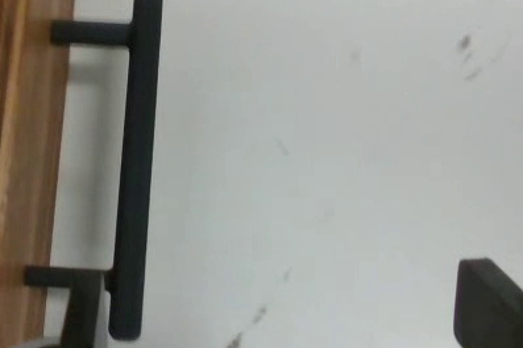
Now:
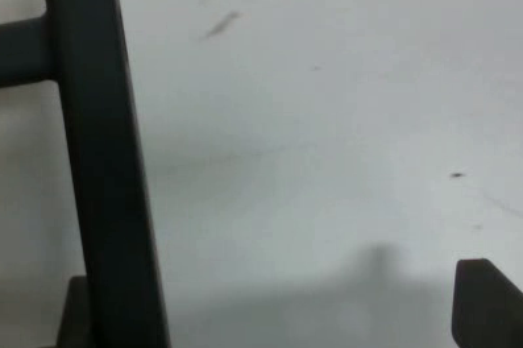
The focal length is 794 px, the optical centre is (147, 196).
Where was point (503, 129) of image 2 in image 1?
out of view
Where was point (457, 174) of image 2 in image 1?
out of view
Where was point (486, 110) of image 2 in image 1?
out of view
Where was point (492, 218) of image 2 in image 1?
out of view
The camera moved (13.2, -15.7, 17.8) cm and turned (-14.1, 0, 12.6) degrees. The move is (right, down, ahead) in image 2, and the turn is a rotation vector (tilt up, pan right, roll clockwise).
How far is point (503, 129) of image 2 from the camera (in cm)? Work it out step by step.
In image 1: out of view, so can't triangulate
Estimated depth ≈ 21.6 cm
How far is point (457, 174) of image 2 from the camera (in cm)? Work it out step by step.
In image 1: out of view, so can't triangulate
Estimated depth ≈ 21.8 cm
